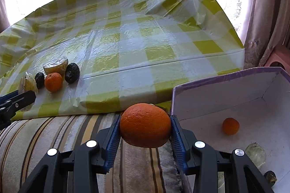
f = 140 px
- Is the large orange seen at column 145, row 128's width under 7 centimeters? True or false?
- true
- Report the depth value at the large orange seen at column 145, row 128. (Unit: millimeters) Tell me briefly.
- The depth of the large orange seen at column 145, row 128 is 96 millimeters.
